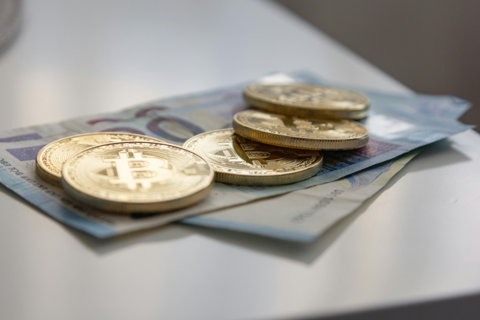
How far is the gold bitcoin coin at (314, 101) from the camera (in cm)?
41.3
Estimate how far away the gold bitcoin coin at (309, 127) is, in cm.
38.0
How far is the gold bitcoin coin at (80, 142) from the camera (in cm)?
36.4
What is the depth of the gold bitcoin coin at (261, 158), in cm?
36.6
